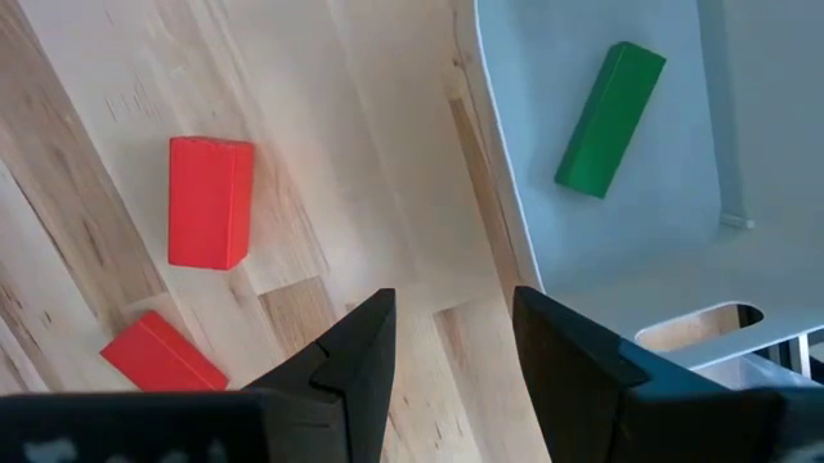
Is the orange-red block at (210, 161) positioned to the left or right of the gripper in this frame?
I'd say left.
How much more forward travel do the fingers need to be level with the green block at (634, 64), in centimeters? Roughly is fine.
About 13 cm along the axis.
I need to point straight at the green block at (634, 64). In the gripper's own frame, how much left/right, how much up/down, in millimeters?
It's 96 mm right and 61 mm up.
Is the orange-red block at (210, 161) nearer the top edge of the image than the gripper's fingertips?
Yes.
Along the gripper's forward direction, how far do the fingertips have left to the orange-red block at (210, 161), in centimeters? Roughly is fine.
9 cm from the fingertips.
